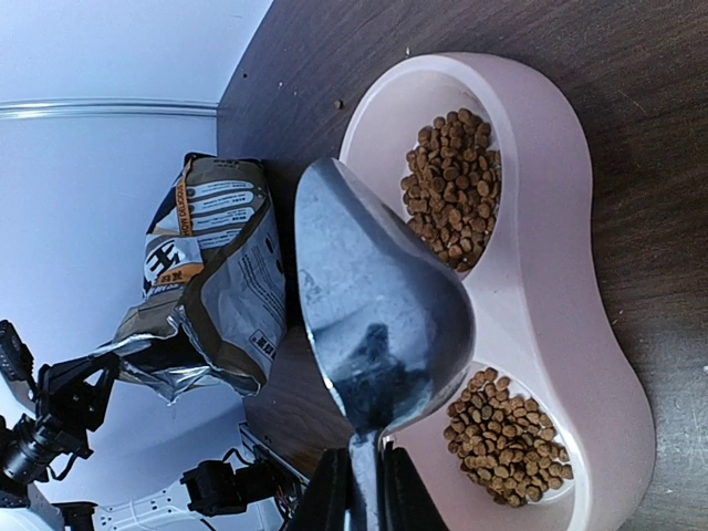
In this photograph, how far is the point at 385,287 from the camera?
87 mm

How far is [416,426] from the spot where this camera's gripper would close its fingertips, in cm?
14.1

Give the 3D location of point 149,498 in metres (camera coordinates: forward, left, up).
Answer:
(0.444, 0.328, -0.368)

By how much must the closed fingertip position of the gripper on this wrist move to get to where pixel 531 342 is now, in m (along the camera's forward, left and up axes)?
(0.041, -0.065, 0.024)

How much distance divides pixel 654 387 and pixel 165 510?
2.025 feet

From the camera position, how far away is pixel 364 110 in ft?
0.709

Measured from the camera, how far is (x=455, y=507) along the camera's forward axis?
0.195m

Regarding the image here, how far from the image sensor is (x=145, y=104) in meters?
0.707

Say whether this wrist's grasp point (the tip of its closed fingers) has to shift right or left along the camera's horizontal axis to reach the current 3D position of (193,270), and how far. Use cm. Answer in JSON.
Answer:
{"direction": "left", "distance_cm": 15.4}

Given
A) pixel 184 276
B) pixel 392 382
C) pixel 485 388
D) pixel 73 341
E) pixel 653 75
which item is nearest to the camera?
pixel 392 382

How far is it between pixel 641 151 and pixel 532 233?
6.9cm

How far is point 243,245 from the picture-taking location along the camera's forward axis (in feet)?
1.142

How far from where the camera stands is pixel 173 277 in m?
0.320

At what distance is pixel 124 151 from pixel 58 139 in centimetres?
16.6

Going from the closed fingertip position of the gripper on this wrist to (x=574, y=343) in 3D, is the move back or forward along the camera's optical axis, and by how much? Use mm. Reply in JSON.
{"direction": "forward", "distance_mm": 43}

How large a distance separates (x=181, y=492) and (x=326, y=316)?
0.565m

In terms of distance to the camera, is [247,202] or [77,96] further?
[77,96]

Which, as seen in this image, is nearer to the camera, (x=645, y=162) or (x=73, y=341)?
(x=645, y=162)

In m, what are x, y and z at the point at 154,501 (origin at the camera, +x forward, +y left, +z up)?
(0.441, 0.318, -0.370)

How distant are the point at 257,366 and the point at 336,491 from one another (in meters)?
0.285

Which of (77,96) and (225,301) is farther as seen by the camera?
(77,96)

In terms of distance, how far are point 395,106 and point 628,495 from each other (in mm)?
241

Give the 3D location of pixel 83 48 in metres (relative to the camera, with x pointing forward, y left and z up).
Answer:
(0.482, 0.510, 0.398)

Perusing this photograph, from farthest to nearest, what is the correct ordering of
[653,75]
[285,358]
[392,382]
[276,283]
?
1. [285,358]
2. [276,283]
3. [653,75]
4. [392,382]

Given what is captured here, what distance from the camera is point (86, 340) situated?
0.601 metres

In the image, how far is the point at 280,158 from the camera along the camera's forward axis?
452 millimetres

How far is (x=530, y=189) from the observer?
0.449 ft
